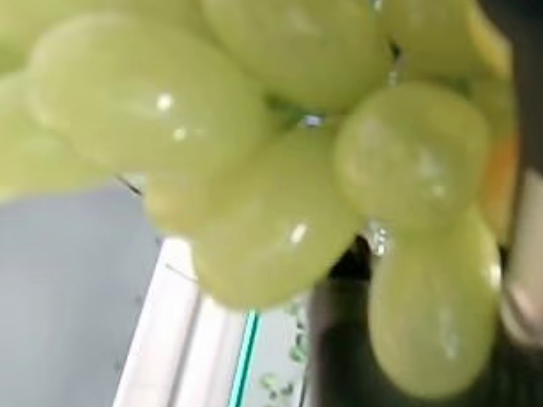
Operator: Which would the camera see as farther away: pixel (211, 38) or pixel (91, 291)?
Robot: pixel (91, 291)
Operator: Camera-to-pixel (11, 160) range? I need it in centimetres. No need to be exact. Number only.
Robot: 11
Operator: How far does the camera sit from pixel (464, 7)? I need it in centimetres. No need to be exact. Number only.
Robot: 10
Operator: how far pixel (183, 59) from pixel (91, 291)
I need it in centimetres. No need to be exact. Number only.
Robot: 63
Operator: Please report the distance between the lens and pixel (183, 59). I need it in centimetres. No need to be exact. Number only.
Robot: 10
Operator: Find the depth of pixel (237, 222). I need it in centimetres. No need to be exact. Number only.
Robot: 11
